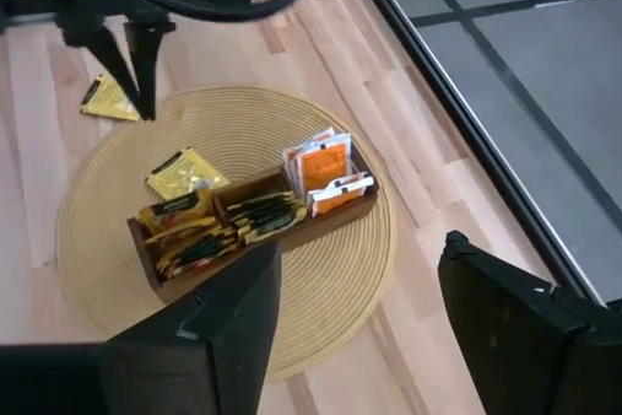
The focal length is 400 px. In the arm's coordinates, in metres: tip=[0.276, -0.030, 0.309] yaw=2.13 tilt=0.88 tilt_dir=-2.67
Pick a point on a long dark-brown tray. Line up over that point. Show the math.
Long dark-brown tray: at (252, 225)
Going straight down, the gripper lands at: (308, 373)
Error right in the picture ≈ -0.059 m
Error up in the picture ≈ 0.118 m
Picture right, in the arm's axes = (cos(yaw), sin(yaw)) = (cos(2.13), sin(2.13)) = (-0.531, 0.848)
Picture up, in the arm's axes = (-sin(yaw), cos(yaw)) = (-0.848, -0.531)
Move = error right * picture right + error up * picture up = -0.059 * (-0.531, 0.848) + 0.118 * (-0.848, -0.531) = (-0.069, -0.113) m
New position = tip + move = (0.276, -0.030) + (-0.069, -0.113) = (0.207, -0.143) m
Length of the move = sqrt((-0.069)^2 + (-0.113)^2) = 0.132 m
Lined up to begin with (within 0.02 m)? 0.132 >= 0.02, so no
